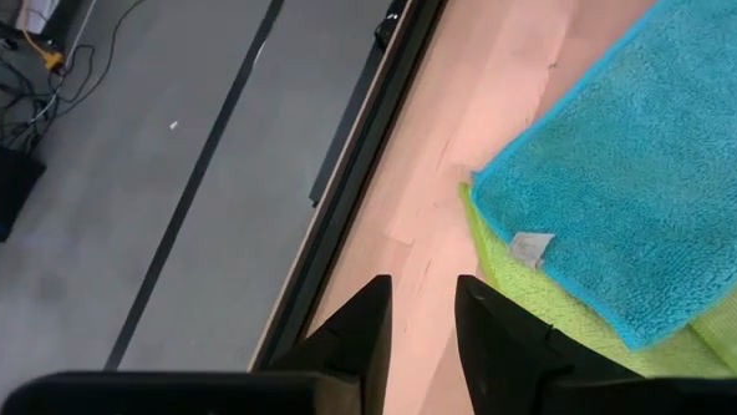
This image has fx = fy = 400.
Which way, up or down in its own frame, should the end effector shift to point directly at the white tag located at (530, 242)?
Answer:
down
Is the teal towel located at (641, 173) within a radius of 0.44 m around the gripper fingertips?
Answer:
Yes
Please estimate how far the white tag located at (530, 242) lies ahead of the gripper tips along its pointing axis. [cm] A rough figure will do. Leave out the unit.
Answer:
13
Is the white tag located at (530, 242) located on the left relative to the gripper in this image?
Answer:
No
